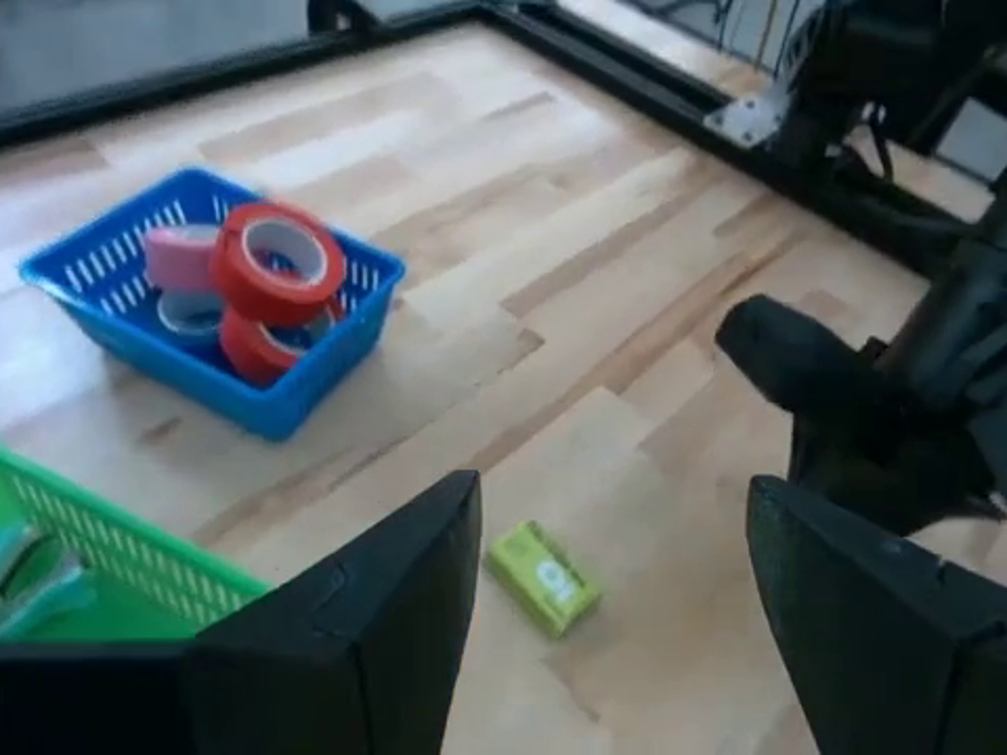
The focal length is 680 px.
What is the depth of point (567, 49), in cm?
66.4
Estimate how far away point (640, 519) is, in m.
0.348
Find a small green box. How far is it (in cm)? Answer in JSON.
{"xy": [554, 590], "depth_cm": 30.2}
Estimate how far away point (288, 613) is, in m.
0.063
